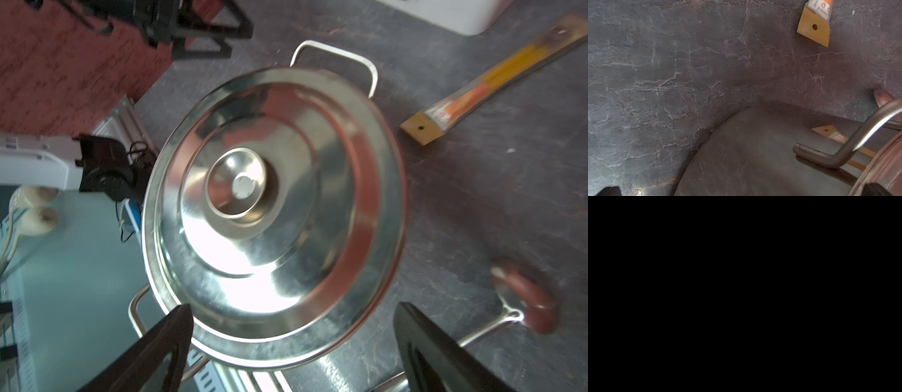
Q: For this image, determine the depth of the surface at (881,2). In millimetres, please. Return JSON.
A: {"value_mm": 431}
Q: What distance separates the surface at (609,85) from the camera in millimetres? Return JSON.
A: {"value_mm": 210}
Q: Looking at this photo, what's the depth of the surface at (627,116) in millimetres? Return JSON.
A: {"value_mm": 222}
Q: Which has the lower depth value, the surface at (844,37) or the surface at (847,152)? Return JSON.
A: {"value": "surface at (847,152)"}
